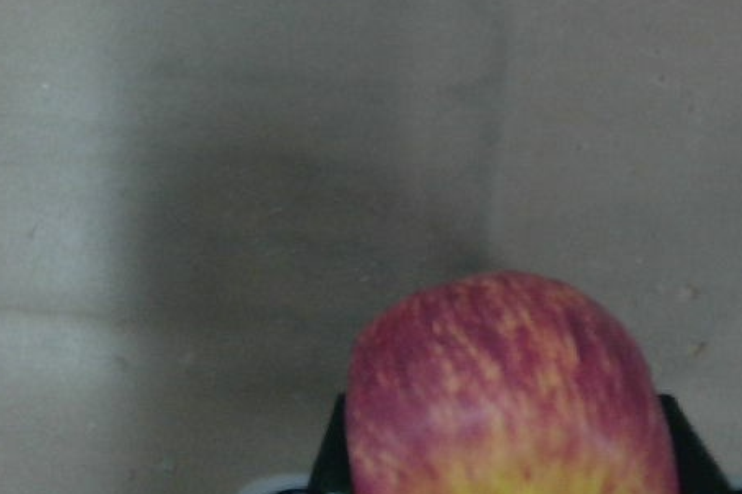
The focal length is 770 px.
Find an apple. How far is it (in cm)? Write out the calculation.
Pixel: (511, 450)
Endpoints: (346, 426), (665, 426)
Apparent span = 665 − 346 = 319 px
Actual span ≈ 5.0 cm
Depth = focal length × actual span ÷ apparent span = 770 × 5.0 ÷ 319 = 12.1 cm
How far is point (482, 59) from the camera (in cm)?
16.7
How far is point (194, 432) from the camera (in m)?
0.191
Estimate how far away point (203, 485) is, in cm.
19.4
